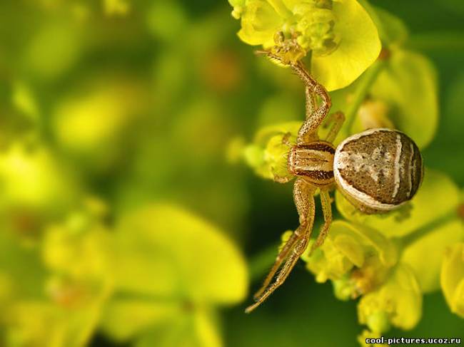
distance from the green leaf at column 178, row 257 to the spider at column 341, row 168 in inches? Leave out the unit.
0.8
